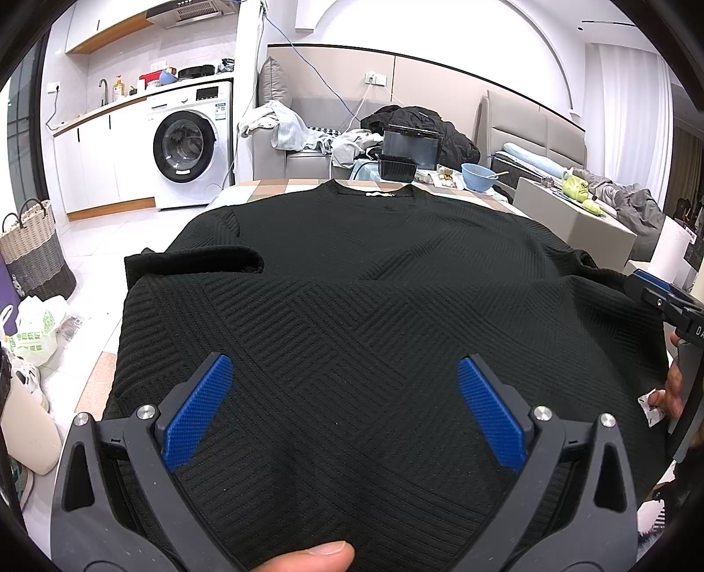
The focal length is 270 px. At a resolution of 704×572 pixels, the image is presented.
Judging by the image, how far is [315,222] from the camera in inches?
17.85

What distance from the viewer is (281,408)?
0.572ft

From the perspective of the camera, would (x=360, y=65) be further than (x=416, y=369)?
Yes

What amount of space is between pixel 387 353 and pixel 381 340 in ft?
0.043

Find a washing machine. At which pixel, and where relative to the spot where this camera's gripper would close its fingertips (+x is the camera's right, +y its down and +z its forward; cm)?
(188, 144), offset (-117.7, -104.8, 151.1)

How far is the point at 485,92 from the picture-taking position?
7.145 feet

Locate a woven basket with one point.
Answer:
(33, 251)

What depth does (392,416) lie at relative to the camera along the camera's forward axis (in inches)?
7.05

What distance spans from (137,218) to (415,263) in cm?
225.4

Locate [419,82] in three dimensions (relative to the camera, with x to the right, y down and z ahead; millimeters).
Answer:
(765, -1961, 2118)

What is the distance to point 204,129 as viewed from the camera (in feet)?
4.905

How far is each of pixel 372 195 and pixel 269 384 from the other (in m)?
0.510

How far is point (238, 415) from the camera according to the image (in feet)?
0.536

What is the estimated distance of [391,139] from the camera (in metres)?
1.165

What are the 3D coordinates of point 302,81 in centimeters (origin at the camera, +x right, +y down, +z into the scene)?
(-36.6, -177.6, 196.0)

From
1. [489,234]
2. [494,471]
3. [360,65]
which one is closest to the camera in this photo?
[494,471]

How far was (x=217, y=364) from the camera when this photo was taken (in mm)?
110

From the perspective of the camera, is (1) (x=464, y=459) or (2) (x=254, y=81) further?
(2) (x=254, y=81)

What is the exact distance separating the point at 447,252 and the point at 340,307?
245mm
